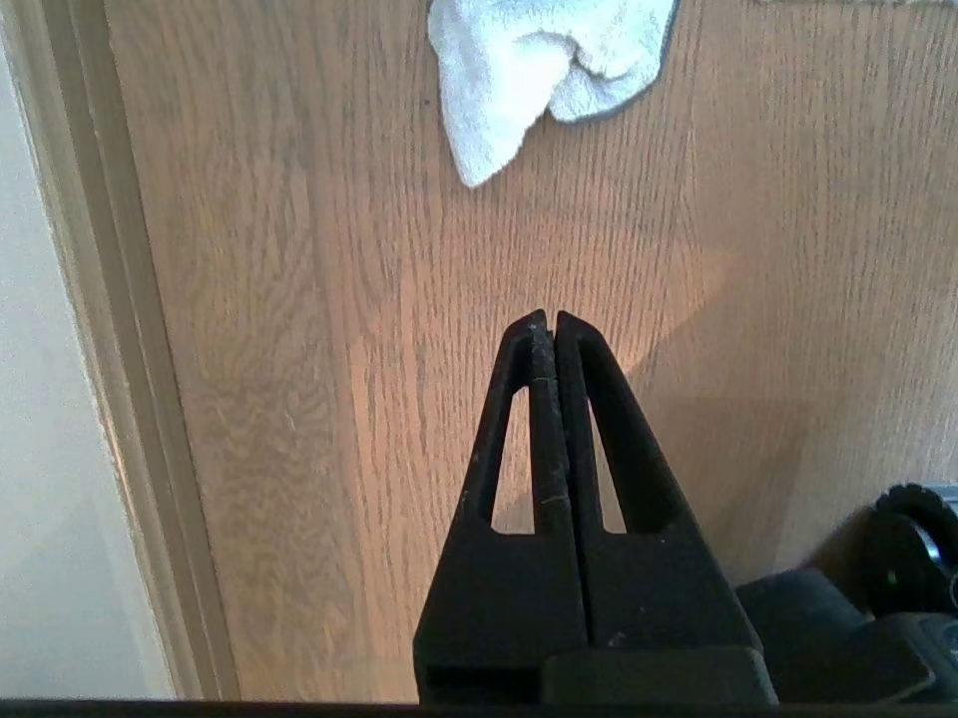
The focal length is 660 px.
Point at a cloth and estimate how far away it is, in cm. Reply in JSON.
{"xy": [545, 75], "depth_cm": 36.6}
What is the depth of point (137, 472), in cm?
47.1
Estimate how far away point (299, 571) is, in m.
0.594
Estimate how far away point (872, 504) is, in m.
0.553
